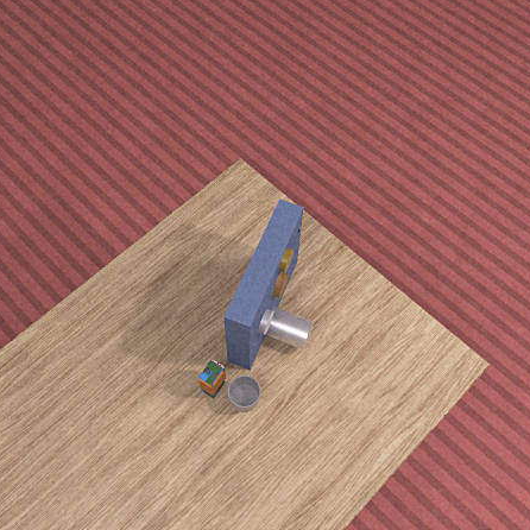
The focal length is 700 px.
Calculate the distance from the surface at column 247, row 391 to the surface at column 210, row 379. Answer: 7.6 centimetres.
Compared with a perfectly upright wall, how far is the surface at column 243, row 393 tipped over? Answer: 90°.
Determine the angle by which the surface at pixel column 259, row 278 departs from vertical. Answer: 90°.
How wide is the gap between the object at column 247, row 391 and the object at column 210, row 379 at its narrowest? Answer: 1.5 centimetres.
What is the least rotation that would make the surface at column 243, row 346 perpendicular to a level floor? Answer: 0°.
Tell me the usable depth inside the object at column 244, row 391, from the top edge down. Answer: 3.1 centimetres.
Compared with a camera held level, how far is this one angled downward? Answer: 62°.
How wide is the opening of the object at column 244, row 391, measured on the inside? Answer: 4.5 centimetres.
